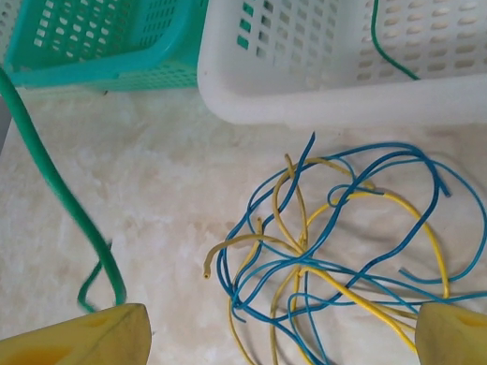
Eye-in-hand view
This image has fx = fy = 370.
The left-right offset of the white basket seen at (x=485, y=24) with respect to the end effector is 4.8 inches right.
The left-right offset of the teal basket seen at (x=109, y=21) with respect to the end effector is 7.6 inches left.
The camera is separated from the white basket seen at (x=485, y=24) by 8.6 inches.
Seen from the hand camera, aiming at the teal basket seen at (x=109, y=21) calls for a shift up.
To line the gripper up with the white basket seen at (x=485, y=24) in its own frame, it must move 2.5 inches up.
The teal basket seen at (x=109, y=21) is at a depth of 16.3 inches.
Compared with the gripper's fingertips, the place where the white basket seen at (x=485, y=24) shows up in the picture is higher.
